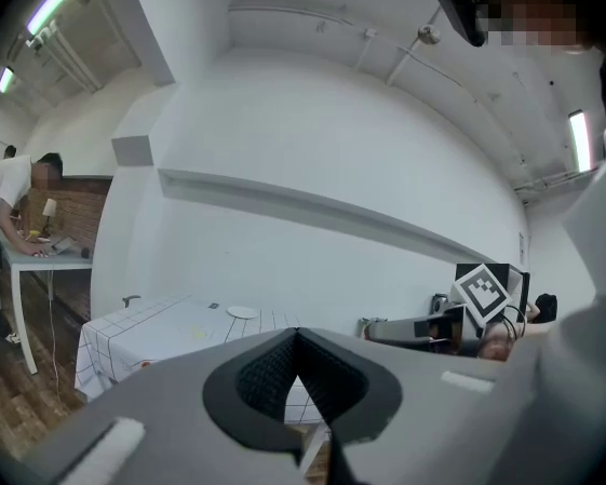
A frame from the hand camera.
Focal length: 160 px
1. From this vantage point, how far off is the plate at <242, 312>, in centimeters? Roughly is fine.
74 cm
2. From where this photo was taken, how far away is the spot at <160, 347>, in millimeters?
301 mm
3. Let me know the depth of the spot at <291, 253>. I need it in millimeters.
1039 mm
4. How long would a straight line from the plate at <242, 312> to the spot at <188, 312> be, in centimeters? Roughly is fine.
26 cm
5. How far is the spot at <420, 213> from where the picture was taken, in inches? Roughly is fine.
42 in
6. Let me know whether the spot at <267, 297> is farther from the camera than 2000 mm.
no
